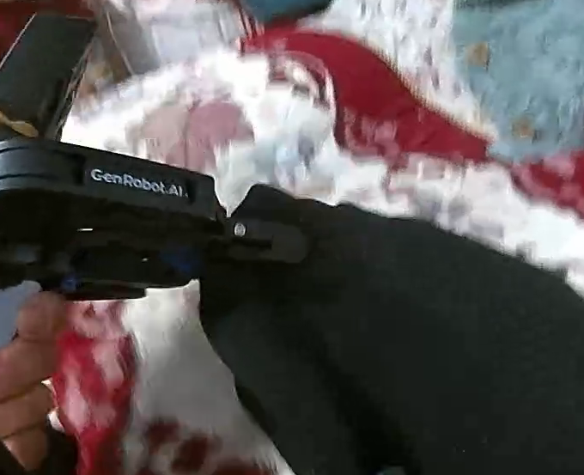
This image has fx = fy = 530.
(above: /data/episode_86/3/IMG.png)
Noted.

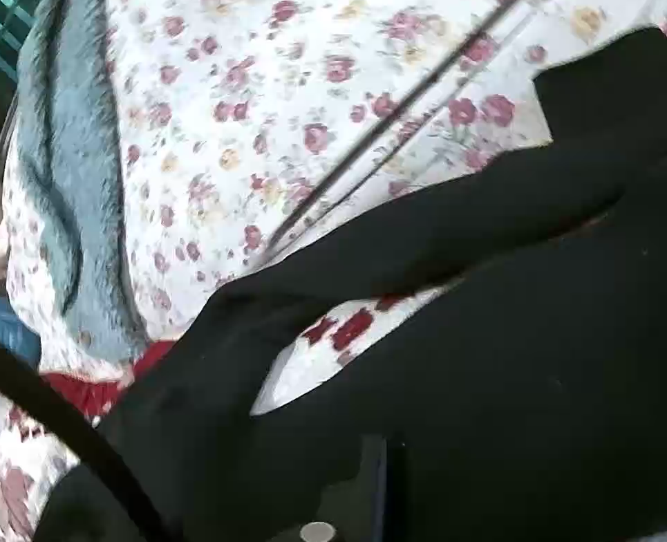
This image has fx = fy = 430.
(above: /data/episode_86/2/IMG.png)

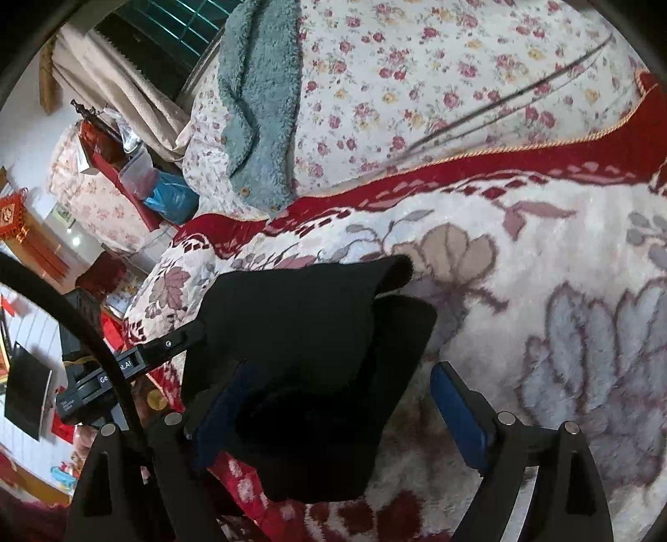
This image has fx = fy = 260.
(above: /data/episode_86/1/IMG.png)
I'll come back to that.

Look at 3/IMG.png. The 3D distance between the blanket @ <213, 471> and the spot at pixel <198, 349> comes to three inches.
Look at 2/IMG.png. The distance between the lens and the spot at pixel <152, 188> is eighteen inches.
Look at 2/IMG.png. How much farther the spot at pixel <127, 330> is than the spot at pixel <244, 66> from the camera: seven inches.
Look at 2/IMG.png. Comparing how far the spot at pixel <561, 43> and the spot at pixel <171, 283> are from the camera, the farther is the spot at pixel <171, 283>.
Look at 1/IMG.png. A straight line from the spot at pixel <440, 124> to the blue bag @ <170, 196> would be forty-five inches long.
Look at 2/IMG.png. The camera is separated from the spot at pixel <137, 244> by nineteen inches.
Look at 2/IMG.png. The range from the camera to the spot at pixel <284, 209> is fourteen inches.
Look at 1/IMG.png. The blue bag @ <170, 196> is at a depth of thirty-seven inches.
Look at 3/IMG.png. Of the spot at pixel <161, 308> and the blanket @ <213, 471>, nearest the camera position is the blanket @ <213, 471>.
